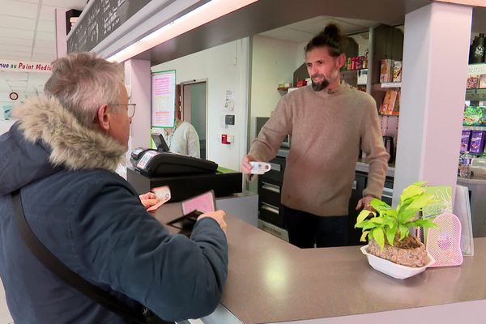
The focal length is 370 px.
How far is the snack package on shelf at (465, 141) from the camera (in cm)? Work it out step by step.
Opposite edges: (467, 129), (463, 152)
Actual size: about 20.8 cm
Apparent size = sqrt((467 - 463)^2 + (152 - 129)^2) = 23 px
Depth = focal length * actual size / apparent size = 370 * 20.8 / 23 = 334.6 cm
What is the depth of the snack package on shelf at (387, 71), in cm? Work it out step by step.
Opposite edges: (386, 59), (385, 83)
Actual size: about 23.6 cm
Apparent size = sqrt((386 - 385)^2 + (83 - 59)^2) = 24 px
Depth = focal length * actual size / apparent size = 370 * 23.6 / 24 = 363.8 cm
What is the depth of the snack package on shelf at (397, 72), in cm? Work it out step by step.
Opposite edges: (398, 60), (396, 82)
Actual size: about 20.5 cm
Apparent size = sqrt((398 - 396)^2 + (82 - 60)^2) = 22 px
Depth = focal length * actual size / apparent size = 370 * 20.5 / 22 = 344.8 cm
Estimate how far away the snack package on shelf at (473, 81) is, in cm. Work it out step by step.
Opposite edges: (472, 75), (472, 89)
Actual size: about 11.9 cm
Apparent size = 89 - 75 = 14 px
Depth = focal length * actual size / apparent size = 370 * 11.9 / 14 = 314.5 cm
